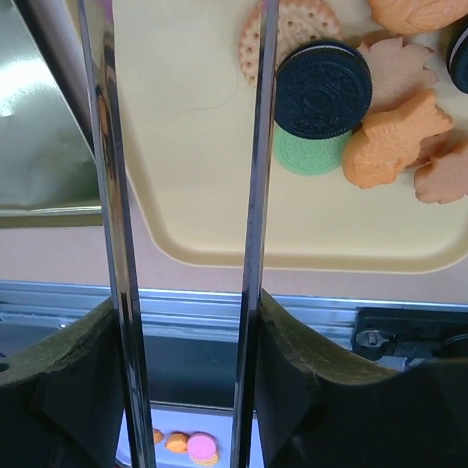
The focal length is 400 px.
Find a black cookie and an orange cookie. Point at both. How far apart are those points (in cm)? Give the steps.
Black cookie: at (324, 79), depth ≈ 17.4 cm
Orange cookie: at (459, 174), depth ≈ 20.8 cm
Difference across the image ≈ 9.0 cm
Depth difference = 20.8 - 17.4 = 3.4 cm
Total distance = sqrt(difference across the image^2 + depth difference^2) = sqrt(9.0^2 + 3.4^2) = 9.6 cm
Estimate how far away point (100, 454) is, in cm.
9.5
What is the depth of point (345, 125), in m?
0.188
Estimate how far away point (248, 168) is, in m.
0.249
